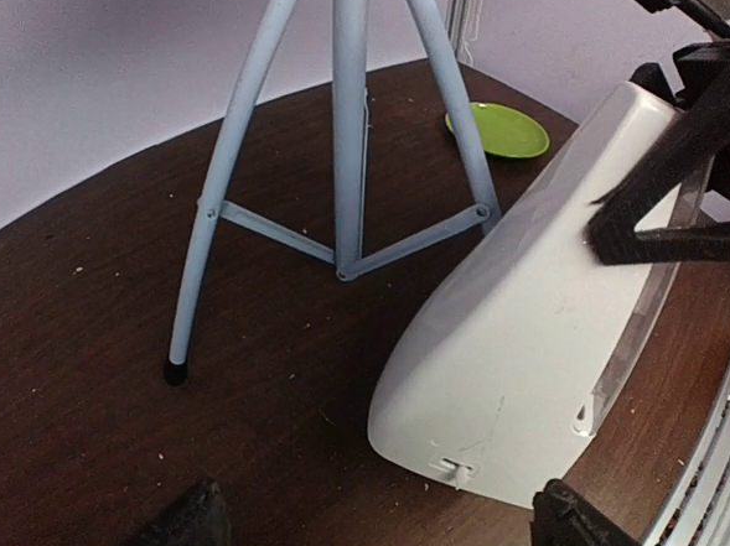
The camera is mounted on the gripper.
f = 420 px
Is the spot at <534, 232> or the spot at <32, 291> the nearer one?
The spot at <534, 232>, by the look of it.
What's the camera depth reading for the spot at <74, 499>? (Unit: centimeters)
The camera is 23.3 cm from the spot at <74, 499>.
Tell which is farther away: the spot at <236, 503> or the spot at <550, 510>.
The spot at <236, 503>, I'd say.
At what distance from the camera does the spot at <113, 104> appear? (Unit: centimeters)
Estimated at 47.0 cm.
What distance is there between the spot at <684, 516> and the spot at <113, 104>? (Unit: centimeters)
Approximately 78.0 cm.
